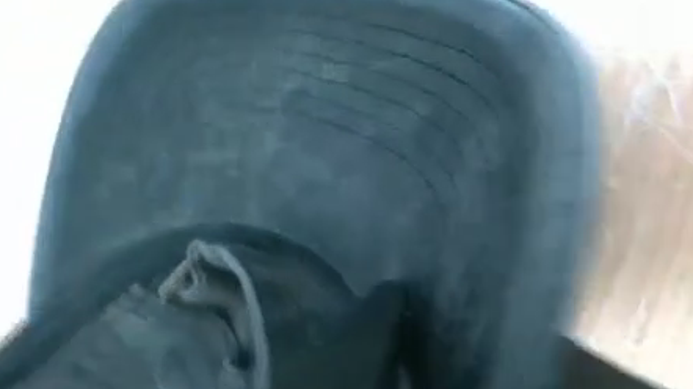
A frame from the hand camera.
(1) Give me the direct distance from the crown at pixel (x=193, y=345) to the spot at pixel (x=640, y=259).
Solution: Straight line: 120 millimeters.
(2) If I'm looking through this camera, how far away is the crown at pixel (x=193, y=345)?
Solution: Estimated at 146 millimeters.
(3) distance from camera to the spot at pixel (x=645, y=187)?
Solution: About 111 millimeters.
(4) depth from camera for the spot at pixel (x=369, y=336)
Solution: Roughly 78 millimeters.
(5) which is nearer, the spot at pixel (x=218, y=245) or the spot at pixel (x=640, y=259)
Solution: I'd say the spot at pixel (x=640, y=259).
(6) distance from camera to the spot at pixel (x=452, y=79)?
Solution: 116 millimeters.
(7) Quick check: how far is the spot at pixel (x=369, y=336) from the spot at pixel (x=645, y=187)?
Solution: Estimated: 76 millimeters.
